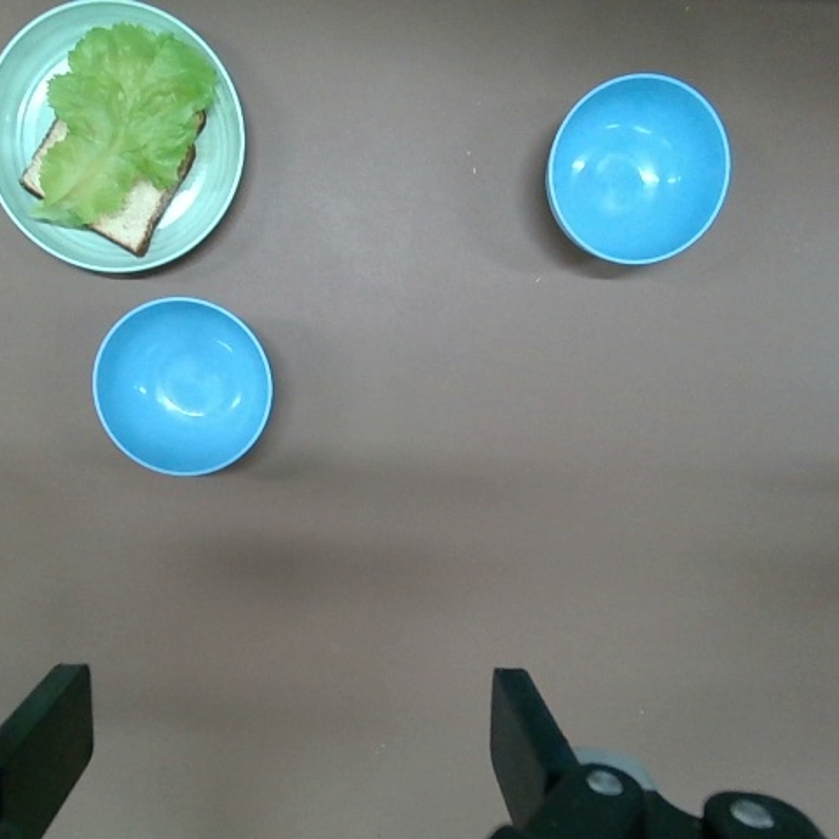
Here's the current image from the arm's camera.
Which side is the blue bowl at (x=640, y=161) on compared to the green plate at (x=14, y=117) in the image, right or left? -> right
Does the blue bowl at (x=640, y=161) measure wider than 300 millimetres? Answer yes or no. -> no
